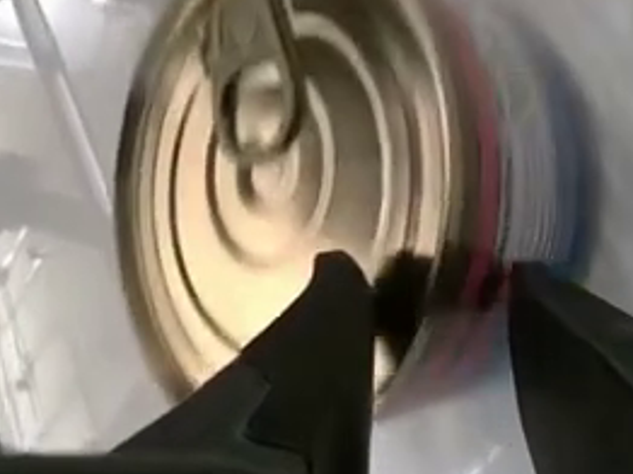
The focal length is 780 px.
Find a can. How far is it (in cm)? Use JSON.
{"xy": [339, 126], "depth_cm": 12.3}
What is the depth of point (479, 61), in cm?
12.0
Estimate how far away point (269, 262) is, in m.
0.130
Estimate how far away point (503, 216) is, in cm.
11.7
